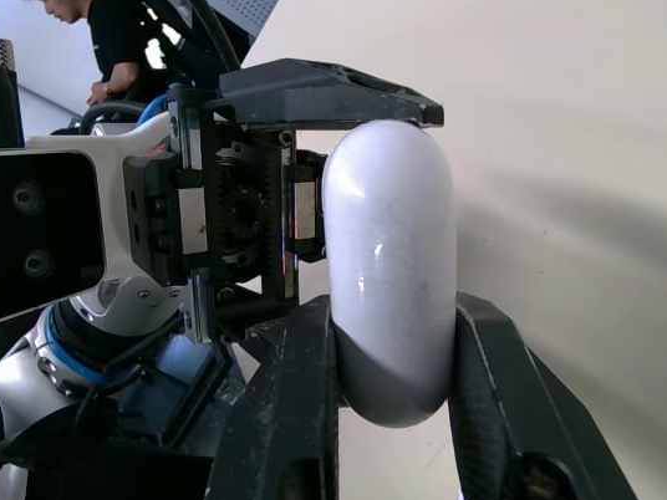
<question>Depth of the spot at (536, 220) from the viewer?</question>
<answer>19.7 centimeters</answer>
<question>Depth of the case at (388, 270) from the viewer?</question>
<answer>7.4 centimeters</answer>
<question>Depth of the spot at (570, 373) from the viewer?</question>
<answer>16.3 centimeters</answer>
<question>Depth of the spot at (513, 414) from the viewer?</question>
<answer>6.1 centimeters</answer>
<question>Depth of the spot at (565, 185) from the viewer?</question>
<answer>19.3 centimeters</answer>
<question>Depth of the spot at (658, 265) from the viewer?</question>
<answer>15.4 centimeters</answer>
